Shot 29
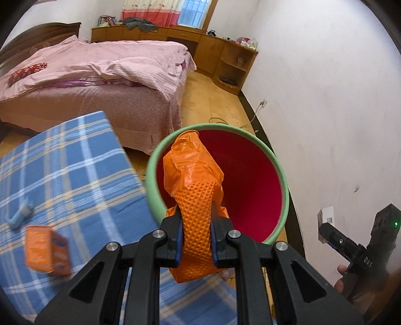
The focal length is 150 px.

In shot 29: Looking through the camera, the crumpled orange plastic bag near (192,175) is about 10.7cm away.
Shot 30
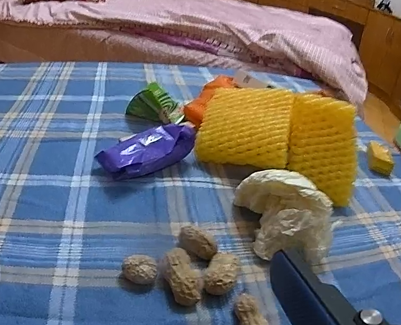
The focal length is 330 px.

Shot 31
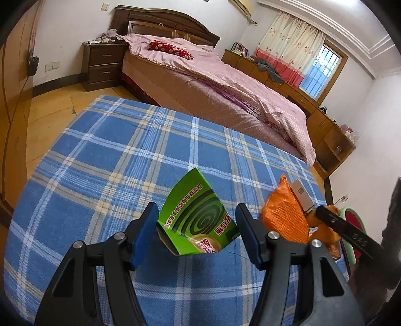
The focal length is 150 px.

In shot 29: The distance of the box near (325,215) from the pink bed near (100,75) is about 90.0cm.
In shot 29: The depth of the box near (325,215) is 14.2cm.
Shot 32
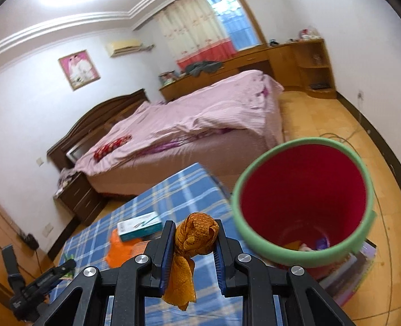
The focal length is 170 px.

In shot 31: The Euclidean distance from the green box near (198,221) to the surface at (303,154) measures 80.2cm.
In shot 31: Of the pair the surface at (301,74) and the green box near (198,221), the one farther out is the surface at (301,74).
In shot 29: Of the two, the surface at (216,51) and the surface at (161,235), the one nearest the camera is the surface at (161,235).
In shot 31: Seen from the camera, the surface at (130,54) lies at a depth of 108.4cm.
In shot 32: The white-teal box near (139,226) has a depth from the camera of 30.6cm.
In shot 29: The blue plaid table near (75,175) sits 18.0cm from the camera.
